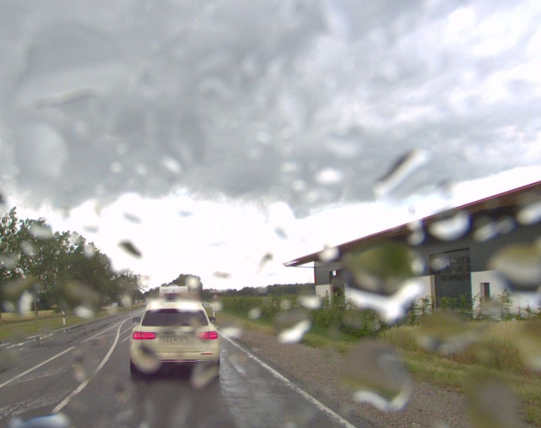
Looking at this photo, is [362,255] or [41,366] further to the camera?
[362,255]

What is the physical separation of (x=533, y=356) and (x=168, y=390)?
26.0ft

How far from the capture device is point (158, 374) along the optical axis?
8.26 meters

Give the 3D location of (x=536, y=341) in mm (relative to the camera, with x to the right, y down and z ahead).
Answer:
(5499, 2779, 11294)

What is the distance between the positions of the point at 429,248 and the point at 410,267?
4.02 metres

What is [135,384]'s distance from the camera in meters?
7.81

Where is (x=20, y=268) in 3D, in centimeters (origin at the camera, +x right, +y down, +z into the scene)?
(-2540, 507, 4337)

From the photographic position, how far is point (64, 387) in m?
7.22

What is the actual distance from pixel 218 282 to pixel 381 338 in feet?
134

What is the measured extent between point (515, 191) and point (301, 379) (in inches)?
971

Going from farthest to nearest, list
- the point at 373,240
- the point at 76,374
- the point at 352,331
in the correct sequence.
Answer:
the point at 373,240, the point at 352,331, the point at 76,374

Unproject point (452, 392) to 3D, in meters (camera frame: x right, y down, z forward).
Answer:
(2.86, 2.90, 8.12)

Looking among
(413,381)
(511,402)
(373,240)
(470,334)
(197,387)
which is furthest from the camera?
(373,240)

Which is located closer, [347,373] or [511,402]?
[511,402]

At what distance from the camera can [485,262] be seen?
4074 centimetres

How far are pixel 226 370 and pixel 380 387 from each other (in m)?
2.65

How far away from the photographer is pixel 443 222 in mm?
41446

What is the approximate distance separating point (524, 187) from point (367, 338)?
1487 cm

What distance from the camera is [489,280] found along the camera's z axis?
4013 centimetres

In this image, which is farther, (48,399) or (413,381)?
(413,381)

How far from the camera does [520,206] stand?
3751cm

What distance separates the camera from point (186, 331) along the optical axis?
841 centimetres

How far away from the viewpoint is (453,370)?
10.2 meters
